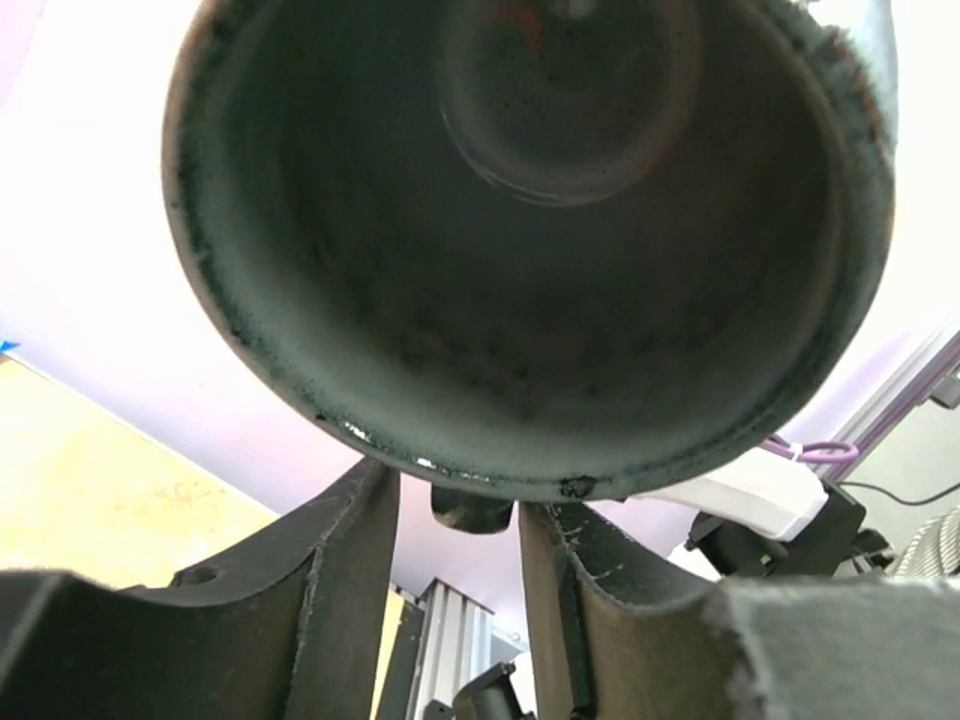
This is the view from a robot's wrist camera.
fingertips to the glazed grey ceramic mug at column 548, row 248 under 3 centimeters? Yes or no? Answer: No
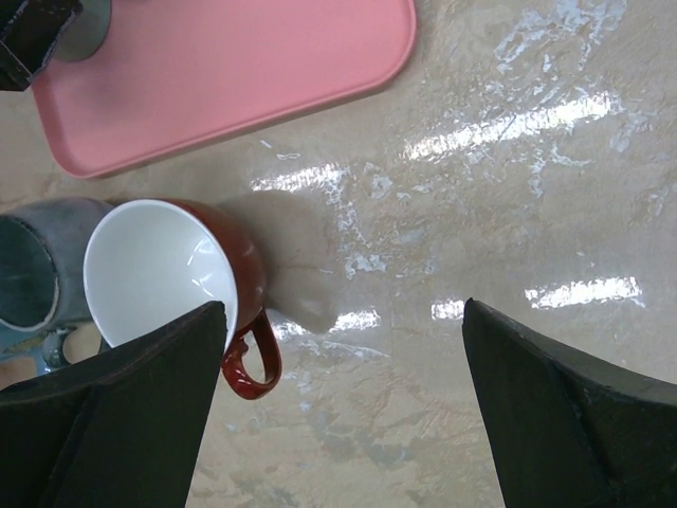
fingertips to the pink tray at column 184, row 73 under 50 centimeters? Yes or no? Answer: Yes
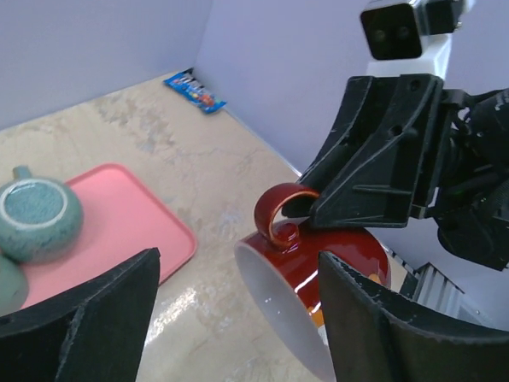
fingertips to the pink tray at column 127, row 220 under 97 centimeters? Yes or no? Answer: Yes
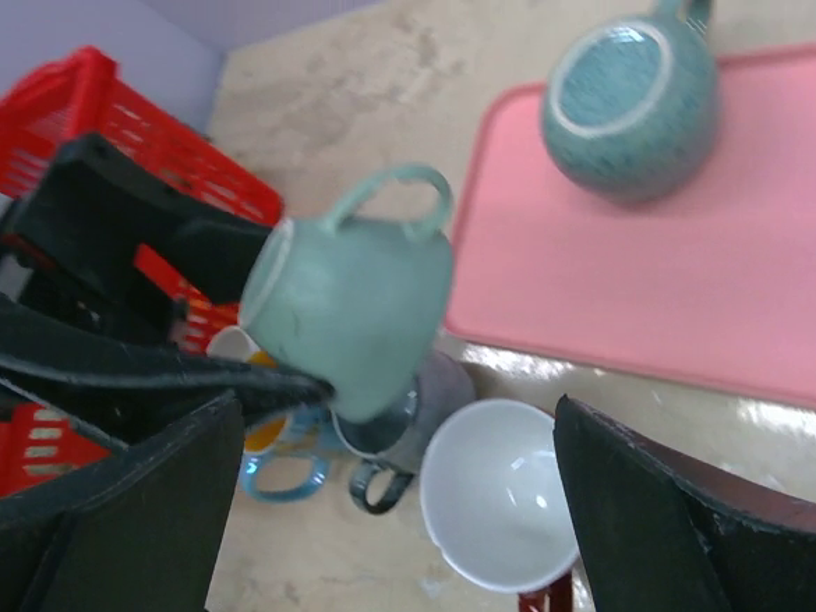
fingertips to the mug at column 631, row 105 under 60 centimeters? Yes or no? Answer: Yes
